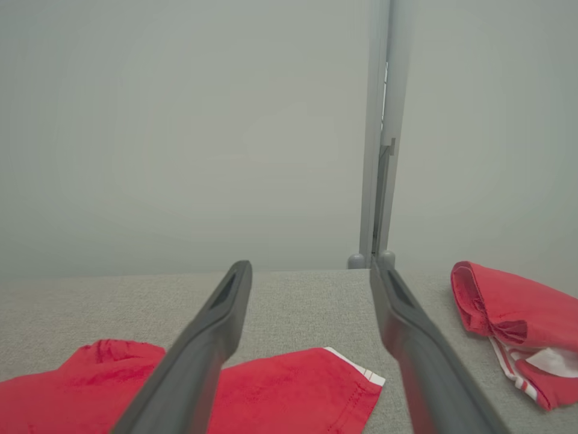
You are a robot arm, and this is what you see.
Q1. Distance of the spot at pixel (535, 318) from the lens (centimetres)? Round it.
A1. It's 24 centimetres away.

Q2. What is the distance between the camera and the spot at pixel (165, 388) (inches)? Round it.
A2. Depth: 2 inches.

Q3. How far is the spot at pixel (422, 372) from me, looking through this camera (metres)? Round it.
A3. Approximately 0.06 metres.

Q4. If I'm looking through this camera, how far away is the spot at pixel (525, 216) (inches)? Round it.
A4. Estimated at 25 inches.

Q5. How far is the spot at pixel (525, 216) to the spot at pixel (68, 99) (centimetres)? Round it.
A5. Approximately 97 centimetres.

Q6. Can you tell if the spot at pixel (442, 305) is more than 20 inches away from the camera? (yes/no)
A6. no

